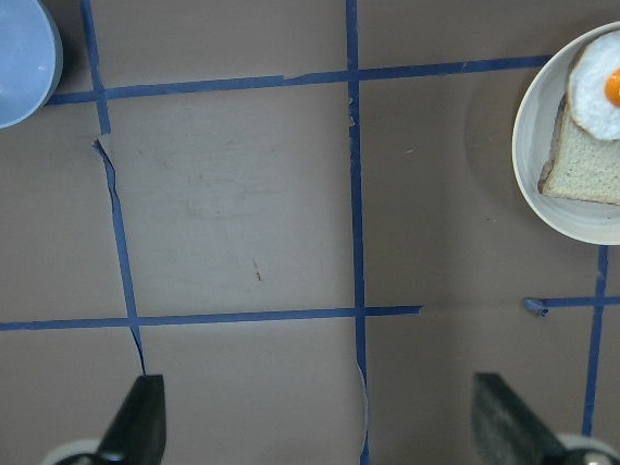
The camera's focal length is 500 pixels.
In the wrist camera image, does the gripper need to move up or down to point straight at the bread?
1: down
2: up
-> 2
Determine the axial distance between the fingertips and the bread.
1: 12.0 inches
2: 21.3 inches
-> 1
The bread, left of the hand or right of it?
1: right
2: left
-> 1
